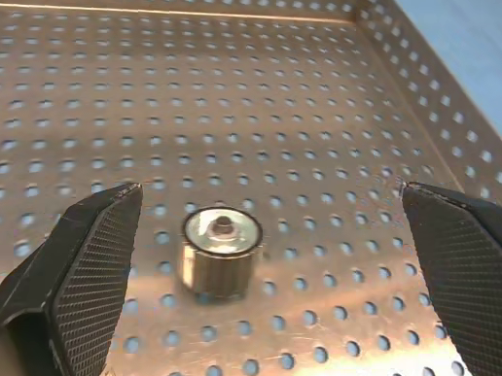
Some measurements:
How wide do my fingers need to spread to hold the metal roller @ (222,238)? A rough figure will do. 3 cm
